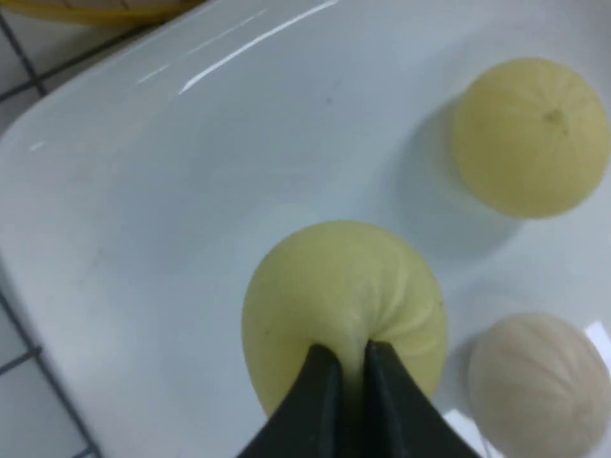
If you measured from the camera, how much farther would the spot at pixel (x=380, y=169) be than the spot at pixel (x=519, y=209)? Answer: about 1.2 inches
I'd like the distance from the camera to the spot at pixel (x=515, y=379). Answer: about 7.4 inches
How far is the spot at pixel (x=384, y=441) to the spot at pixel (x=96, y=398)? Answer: about 5.7 inches
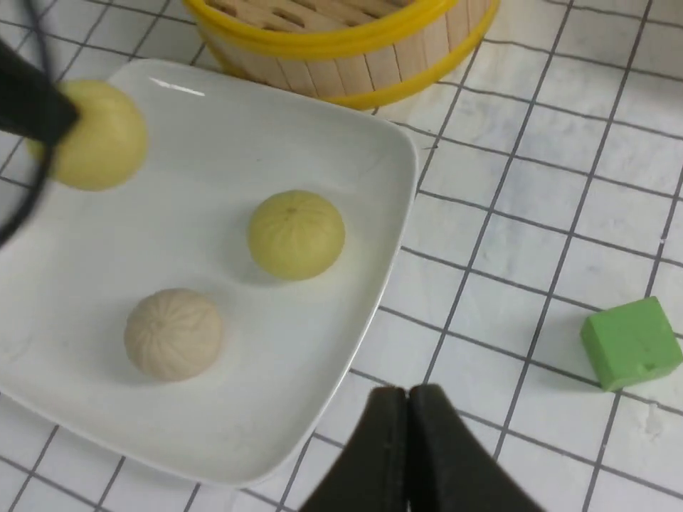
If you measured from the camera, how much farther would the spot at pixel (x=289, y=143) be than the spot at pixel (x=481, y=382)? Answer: about 3.1 inches
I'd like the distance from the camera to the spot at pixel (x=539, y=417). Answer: about 13.0 inches
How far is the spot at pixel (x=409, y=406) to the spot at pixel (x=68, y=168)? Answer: about 9.9 inches
